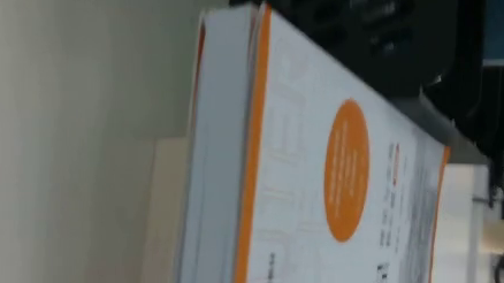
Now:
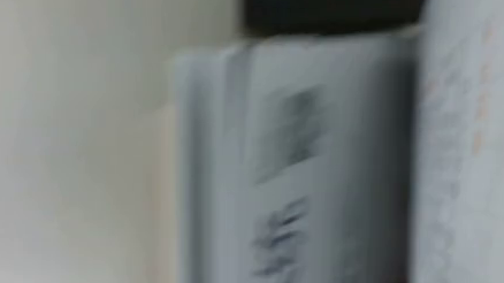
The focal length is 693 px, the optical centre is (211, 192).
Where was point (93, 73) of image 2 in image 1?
[127, 106]
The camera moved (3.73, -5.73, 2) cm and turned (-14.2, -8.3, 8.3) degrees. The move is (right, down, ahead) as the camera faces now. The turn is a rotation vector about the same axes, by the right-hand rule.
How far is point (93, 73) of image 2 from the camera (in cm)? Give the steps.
In image 1: (127, 106)
Lens distortion: small
Without the rotation = (127, 106) rotated by (14.2, 8.3, -8.3) degrees = (201, -69)
Parallax in y = -69 - 73 = -142 px
Pixels from centre = -69 - 192 = -261 px
Depth = (focal length × move down - pixels from centre × move ahead) / parallax = (693 × (-5.73) - (-261) × 2) / (-142) = (-3970.89 - (-522)) / (-142) = -3448.89 / (-142) = 24.3 cm
